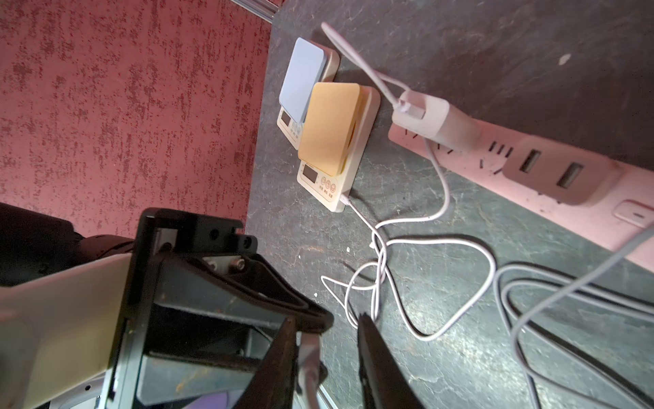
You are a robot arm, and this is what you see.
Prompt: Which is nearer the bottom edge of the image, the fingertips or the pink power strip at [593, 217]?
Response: the fingertips

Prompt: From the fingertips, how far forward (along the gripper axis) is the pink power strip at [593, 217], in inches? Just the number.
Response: 2.3

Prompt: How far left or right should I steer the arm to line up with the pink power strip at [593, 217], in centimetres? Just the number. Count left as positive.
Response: -16.5

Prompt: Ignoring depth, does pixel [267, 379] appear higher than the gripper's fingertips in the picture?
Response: no

